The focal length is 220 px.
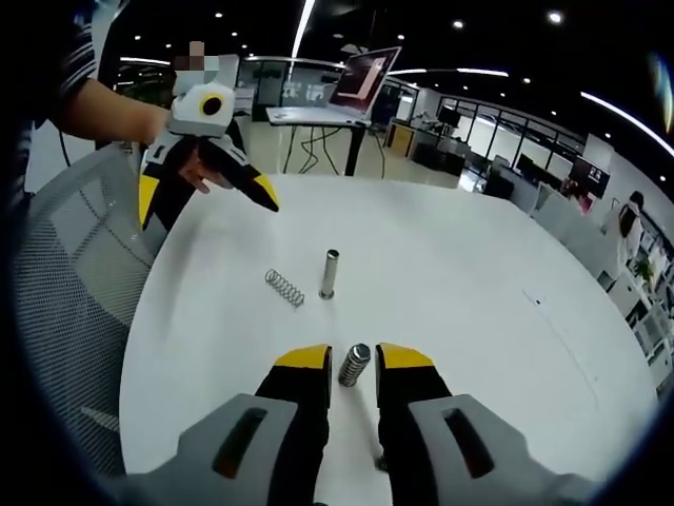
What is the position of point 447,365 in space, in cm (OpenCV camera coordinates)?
(10.2, 11.6, 18.7)

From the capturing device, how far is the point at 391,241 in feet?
1.17

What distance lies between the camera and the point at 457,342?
212 mm

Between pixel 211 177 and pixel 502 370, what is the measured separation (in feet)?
1.38

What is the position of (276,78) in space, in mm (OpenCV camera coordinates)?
(-1639, -4050, 3913)

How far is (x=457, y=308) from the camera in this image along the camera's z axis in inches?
10.05

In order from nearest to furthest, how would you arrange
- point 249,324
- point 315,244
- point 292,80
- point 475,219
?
point 249,324 → point 315,244 → point 475,219 → point 292,80

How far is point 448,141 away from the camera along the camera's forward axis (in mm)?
4106

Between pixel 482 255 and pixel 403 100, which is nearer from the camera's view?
pixel 482 255

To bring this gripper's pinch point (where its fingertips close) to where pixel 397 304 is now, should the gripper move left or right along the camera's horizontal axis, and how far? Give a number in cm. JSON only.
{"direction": "right", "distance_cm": 5.6}

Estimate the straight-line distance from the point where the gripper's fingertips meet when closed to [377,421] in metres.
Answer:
0.08

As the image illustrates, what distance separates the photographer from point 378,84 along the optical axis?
455 millimetres

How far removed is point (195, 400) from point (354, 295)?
7.76 inches

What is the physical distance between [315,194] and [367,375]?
371 mm

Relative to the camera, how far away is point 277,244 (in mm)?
299

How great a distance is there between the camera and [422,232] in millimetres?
402

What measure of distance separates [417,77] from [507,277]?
638.7 cm

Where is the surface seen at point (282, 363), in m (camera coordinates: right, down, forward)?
(-0.027, 0.048, 0.083)

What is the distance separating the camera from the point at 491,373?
177 millimetres

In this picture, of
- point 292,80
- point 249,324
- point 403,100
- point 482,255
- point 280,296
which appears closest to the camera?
point 249,324

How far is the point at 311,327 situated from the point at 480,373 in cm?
18.7

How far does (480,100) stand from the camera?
154.68 inches

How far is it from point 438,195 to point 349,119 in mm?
339

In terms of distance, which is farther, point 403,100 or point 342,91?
point 403,100

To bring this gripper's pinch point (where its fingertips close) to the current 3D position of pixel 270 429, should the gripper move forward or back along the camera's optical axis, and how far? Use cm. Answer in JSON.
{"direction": "back", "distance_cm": 8.3}

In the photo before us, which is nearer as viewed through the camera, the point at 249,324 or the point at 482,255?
the point at 249,324

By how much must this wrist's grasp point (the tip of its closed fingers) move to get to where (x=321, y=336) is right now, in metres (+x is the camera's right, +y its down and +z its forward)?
(-0.027, 0.019, 0.072)
